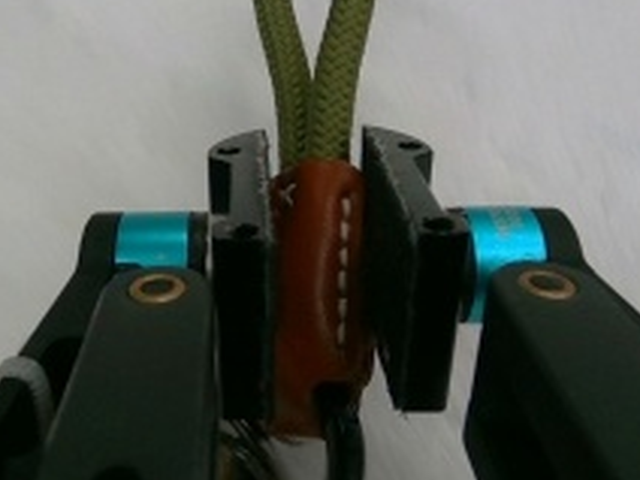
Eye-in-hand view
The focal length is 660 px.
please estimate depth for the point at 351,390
roughly 3.9 in
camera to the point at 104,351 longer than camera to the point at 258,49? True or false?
false
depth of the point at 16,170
roughly 5.5 in
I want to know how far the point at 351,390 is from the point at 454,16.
roughly 3.8 in
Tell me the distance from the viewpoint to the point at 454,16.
roughly 6.0 in
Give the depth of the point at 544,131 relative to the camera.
roughly 5.5 in
